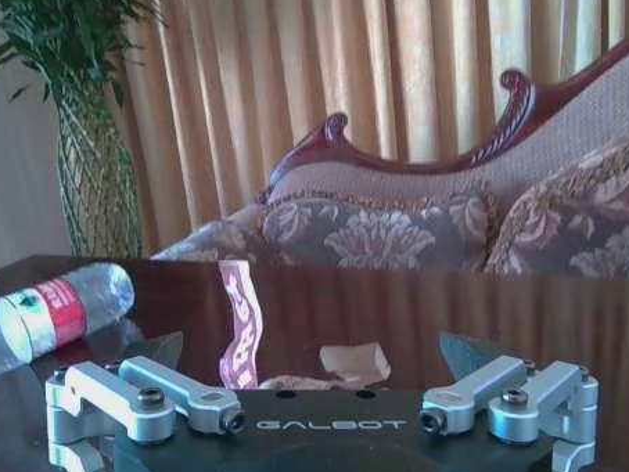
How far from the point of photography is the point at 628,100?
1.45 m

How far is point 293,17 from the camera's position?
7.665 feet

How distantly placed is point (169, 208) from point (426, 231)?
68.85 inches

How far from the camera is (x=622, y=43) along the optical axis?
1486 millimetres

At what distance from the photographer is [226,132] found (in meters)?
2.63

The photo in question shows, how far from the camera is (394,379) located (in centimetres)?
40.3

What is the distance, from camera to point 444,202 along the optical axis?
5.120ft

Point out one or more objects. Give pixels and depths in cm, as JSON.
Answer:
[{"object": "bottle", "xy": [17, 323], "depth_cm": 47.3}]

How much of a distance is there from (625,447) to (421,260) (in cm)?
120.6

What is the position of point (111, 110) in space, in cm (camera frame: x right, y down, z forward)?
(-84.3, -52.5, 219.3)

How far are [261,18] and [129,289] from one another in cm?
210.3

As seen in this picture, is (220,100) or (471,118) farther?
(220,100)

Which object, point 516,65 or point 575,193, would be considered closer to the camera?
point 575,193

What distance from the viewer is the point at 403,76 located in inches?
87.89

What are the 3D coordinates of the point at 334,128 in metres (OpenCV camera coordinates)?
(0.068, -0.371, 1.851)

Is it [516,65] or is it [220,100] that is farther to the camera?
[220,100]

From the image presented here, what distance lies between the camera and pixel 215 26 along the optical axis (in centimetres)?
248.3

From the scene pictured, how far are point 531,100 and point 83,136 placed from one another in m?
1.60
